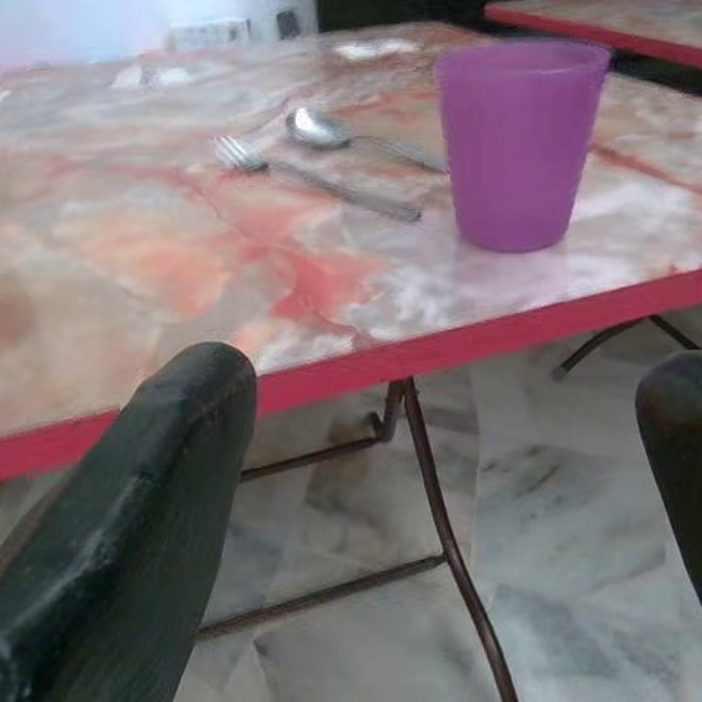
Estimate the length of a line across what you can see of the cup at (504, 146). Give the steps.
Actual size ≈ 6.0 cm
Endpoints: (446, 146), (587, 146)
Size in the image = 587 - 446 = 141 px
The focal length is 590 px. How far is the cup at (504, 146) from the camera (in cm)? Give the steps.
Distance from the camera = focal length × actual size / size in the image = 590 × 6.0 / 141 = 25.1 cm
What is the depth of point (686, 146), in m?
0.387
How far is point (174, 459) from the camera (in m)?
0.068
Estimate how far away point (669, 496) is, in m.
0.091
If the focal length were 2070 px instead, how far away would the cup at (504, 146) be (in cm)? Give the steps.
Distance from the camera = focal length × actual size / size in the image = 2070 × 6.0 / 141 = 88.1 cm
